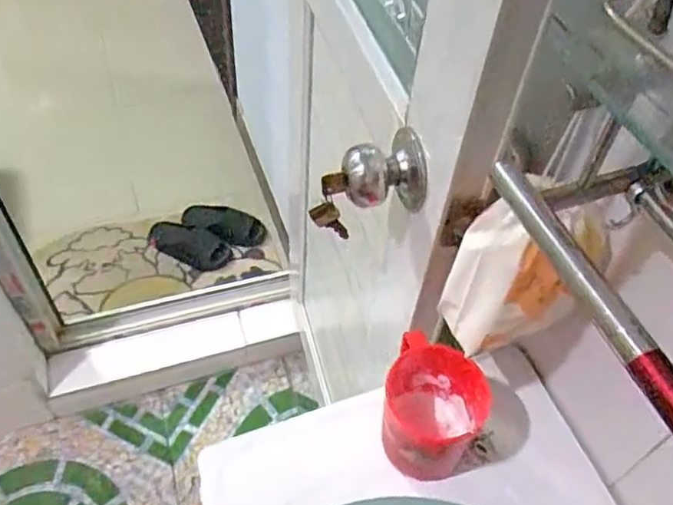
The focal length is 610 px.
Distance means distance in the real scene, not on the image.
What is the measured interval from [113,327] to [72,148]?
0.602m

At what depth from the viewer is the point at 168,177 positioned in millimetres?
1683

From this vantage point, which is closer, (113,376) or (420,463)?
(420,463)

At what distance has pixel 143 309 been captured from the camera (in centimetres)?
135.6

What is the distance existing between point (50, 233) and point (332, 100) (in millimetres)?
971

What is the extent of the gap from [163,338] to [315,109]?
62.3 centimetres

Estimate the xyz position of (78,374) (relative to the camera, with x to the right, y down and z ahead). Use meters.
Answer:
(-0.553, 0.263, 1.298)

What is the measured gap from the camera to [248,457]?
57.0 cm

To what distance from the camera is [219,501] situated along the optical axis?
55.0 cm

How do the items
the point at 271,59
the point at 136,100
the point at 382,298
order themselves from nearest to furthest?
1. the point at 271,59
2. the point at 382,298
3. the point at 136,100

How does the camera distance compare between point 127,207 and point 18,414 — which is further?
point 127,207

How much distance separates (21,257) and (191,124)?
60.8cm

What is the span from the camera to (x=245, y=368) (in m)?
1.387

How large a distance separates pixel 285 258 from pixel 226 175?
0.929 feet

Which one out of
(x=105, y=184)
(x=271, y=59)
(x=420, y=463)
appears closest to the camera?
(x=420, y=463)

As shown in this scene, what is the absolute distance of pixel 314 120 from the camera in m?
1.418

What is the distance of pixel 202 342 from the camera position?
4.510ft

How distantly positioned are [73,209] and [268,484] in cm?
139.5

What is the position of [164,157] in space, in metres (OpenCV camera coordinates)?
(-0.468, -0.258, 1.643)

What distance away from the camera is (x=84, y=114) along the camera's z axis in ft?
5.195

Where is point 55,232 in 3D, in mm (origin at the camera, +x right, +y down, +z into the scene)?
(-827, -60, 1775)

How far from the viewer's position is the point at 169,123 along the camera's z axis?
5.183ft

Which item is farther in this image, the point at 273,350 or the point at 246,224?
the point at 246,224
